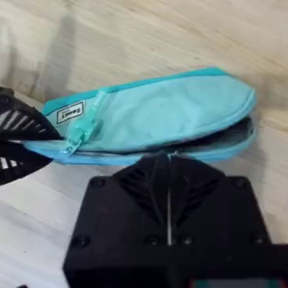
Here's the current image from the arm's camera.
How far into the scene is the bag located at (163,113), counting from the camera? (in meters) -> 0.268 m.
How far from the camera would you say the surface at (25,113) is? (in meters) -> 0.247 m.
Give me the range from the camera to the surface at (93,32). (in meters) -> 0.341 m.
Which is nearer in depth, the surface at (106,19) or the surface at (125,111)? -> The surface at (125,111).
How far does the surface at (93,32) sit from the bag located at (163,113)? (in meters) -> 0.146 m.
What is the distance between the camera and the surface at (125,37)? (in meters) -> 0.335 m.
Check whether the distance from the camera to the surface at (160,138) exceeds 0.6 m. (yes/no) -> No.
